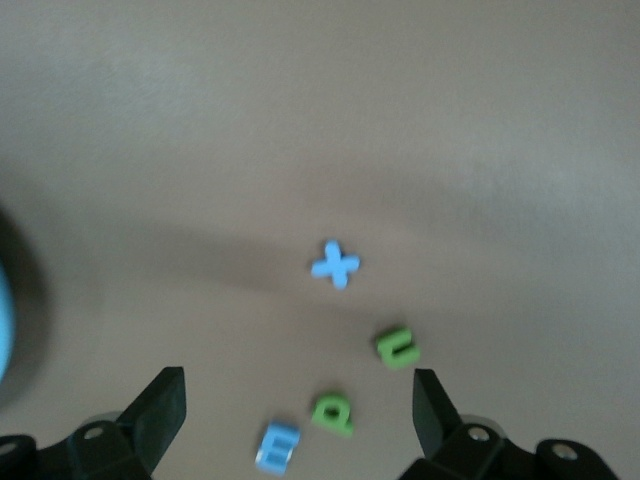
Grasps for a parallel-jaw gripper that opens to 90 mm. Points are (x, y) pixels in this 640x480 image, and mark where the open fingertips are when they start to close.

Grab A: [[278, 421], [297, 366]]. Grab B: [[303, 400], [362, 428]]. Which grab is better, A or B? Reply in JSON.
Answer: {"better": "B", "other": "misses"}

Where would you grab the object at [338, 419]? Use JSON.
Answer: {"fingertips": [[322, 433], [350, 383]]}

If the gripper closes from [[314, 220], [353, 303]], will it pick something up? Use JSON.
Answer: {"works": true}

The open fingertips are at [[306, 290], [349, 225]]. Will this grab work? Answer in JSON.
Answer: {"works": true}

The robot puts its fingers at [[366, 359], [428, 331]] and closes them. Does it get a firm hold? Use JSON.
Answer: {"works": true}

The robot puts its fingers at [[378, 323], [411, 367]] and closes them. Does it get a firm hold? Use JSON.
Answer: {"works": true}

